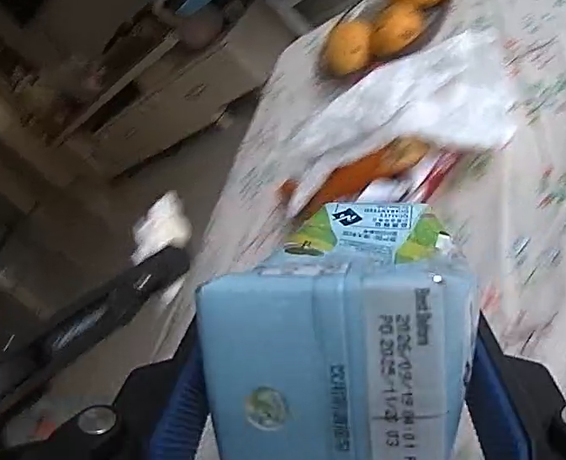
Out of the point at (560, 414) and the point at (57, 134), closest to the camera is the point at (560, 414).
Out of the point at (107, 221) and the point at (107, 2), closest to the camera is the point at (107, 2).
Out of the point at (297, 440) and the point at (542, 41), closest to the camera is the point at (297, 440).
The point at (320, 425) lies at roughly 9.2 cm from the camera.
As the crow flies, the point at (542, 41) to the point at (107, 221) is 246.8 cm.
